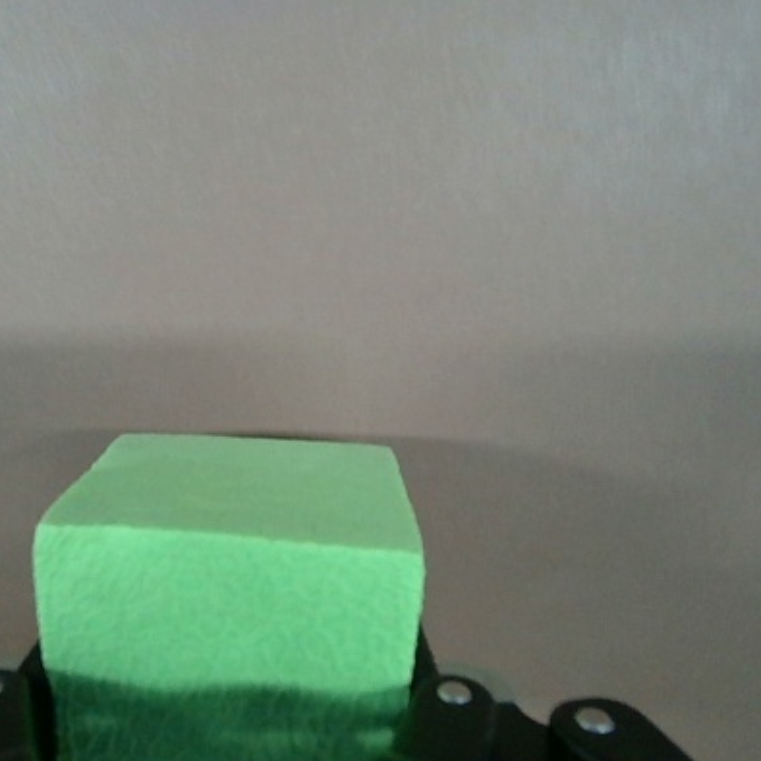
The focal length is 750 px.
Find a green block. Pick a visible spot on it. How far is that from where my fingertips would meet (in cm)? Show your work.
Where the fingertips would meet: pixel (243, 644), depth ≈ 16.4 cm
Green block: pixel (230, 584), depth ≈ 11.6 cm
Ahead = object depth - fingertip depth = 11.6 - 16.4 = -4.8 cm
Right of the fingertips ≈ 0.1 cm
Down from the fingertips ≈ -2.8 cm
Straight-line distance = √(ahead² + right² + down²) = √((-4.8)² + 0.1² + (-2.8)²) = 5.6 cm
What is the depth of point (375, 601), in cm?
11.6
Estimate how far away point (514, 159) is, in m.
0.177
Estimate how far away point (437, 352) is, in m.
0.187
